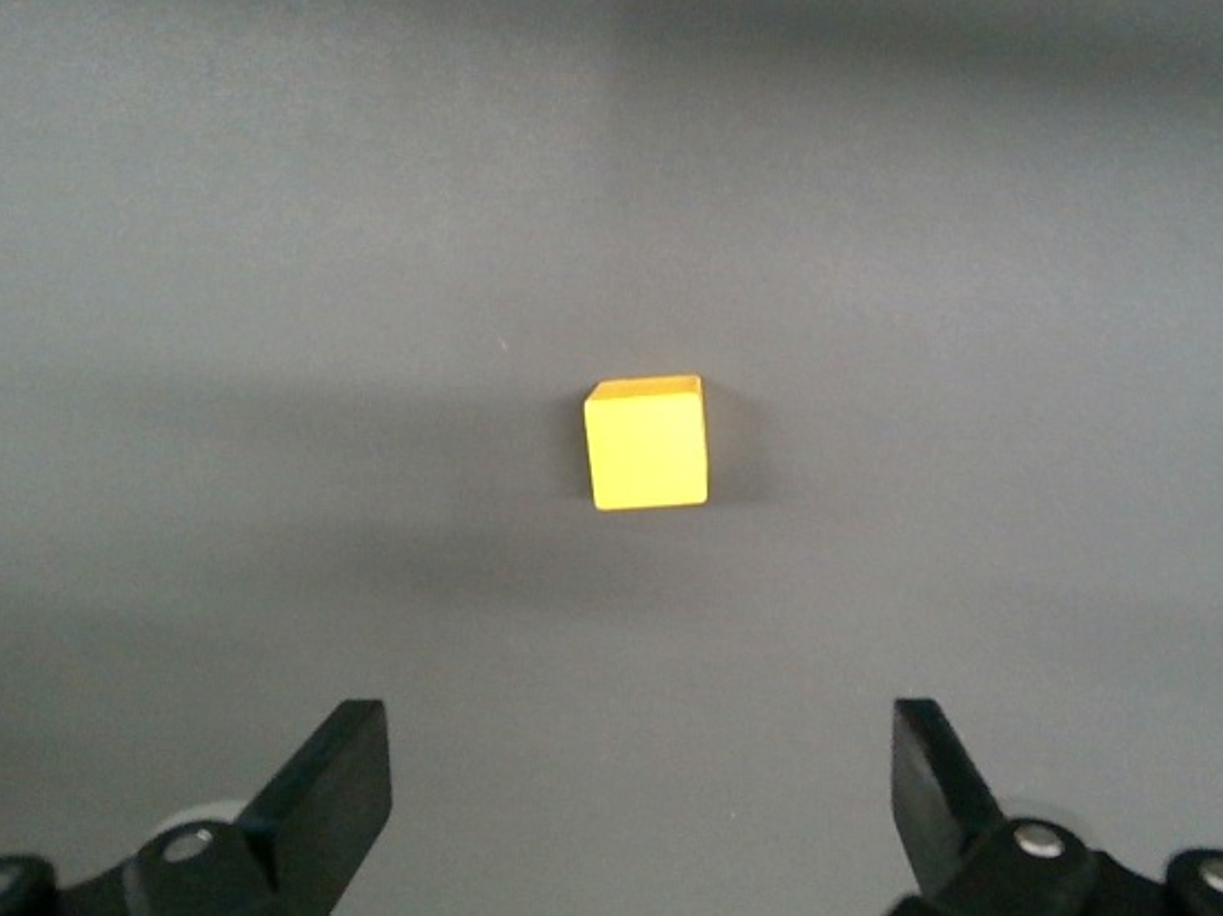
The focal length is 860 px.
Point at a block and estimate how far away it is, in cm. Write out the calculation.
Position in the image: (645, 434)
Opposite edges: (589, 446), (704, 438)
Size in pixels = √((704 - 589)² + (446 - 438)²) = 115 px
Actual size ≈ 5.0 cm
Depth = focal length × actual size / size in pixels = 860 × 5.0 / 115 = 37.4 cm
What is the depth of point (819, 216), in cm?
39.9
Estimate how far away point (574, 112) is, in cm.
39.3
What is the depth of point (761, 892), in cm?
47.7
